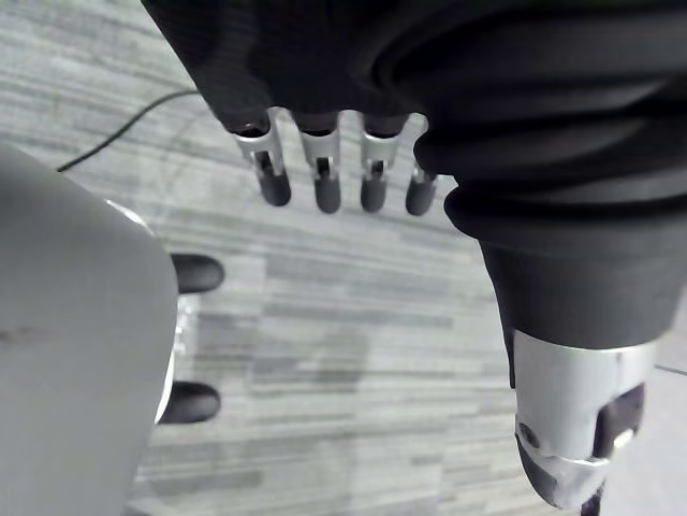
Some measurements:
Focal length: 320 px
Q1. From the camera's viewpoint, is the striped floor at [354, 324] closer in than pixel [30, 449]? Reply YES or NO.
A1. NO.

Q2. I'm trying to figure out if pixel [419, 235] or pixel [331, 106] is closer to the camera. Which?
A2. Pixel [331, 106].

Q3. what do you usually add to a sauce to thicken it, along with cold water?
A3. cornstarch

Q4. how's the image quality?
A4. it's fairly soft and blurry, with washed-out, nearly colourless tones.

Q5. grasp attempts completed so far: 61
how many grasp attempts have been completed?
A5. 61 grasp attempts

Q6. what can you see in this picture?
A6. robot hand with fingers, streaky grey floor, dark cable, pale grey curved object

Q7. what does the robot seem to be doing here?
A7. it's hard to tell, but the hand is open and doesn't seem to be holding anything.

